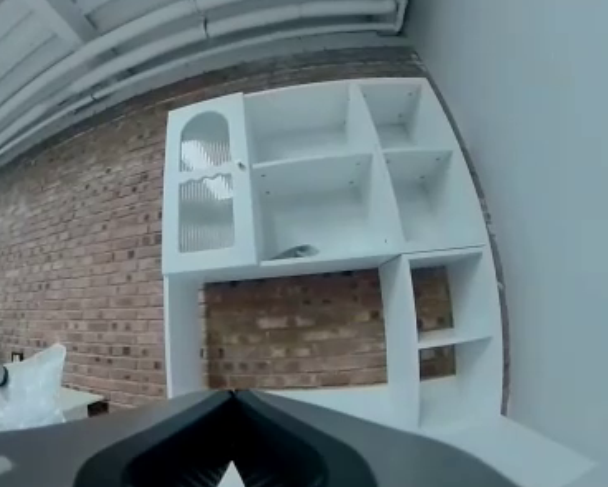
how far behind the surface at (22, 345), depth-wise, is the surface at (65, 113)?
Answer:
Roughly 25.5 cm.
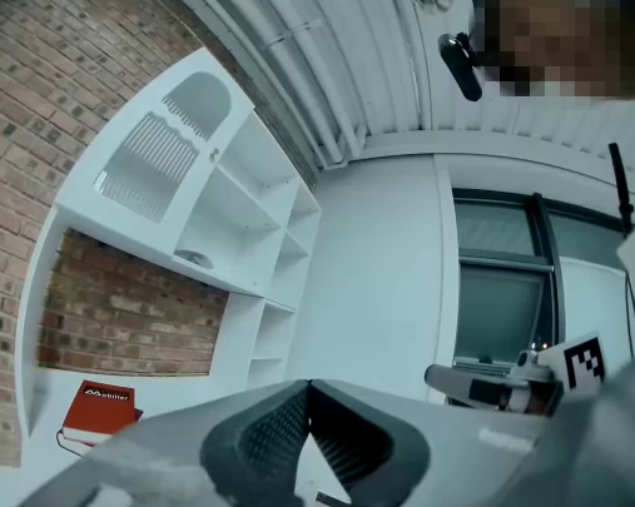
how far behind the surface at (244, 357), depth-wise, is the surface at (299, 107)?
Answer:
Roughly 60.5 cm.
